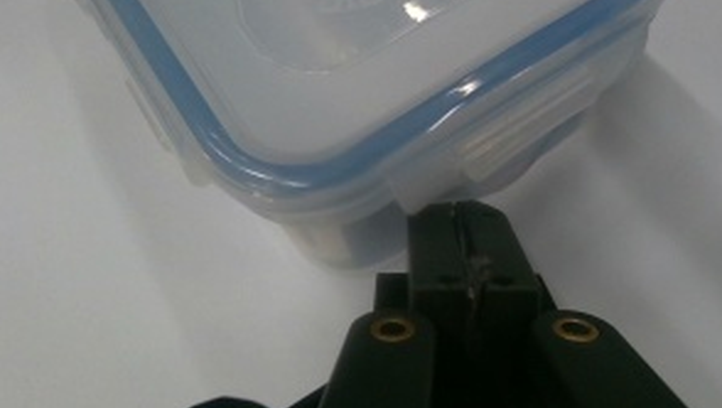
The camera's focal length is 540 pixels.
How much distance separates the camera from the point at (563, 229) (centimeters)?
Along the camera's viewing axis, the point at (563, 229) is 11.9 cm out.
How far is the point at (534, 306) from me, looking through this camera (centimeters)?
Looking through the camera, the point at (534, 306) is about 7.3 cm away.
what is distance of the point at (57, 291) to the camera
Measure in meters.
The point at (57, 291) lies at roughly 0.130 m from the camera.
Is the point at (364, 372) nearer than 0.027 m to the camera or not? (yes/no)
No.
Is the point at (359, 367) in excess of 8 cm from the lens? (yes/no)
No.
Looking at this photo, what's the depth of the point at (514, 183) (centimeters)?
The estimated depth of the point at (514, 183) from the camera is 12.6 cm.
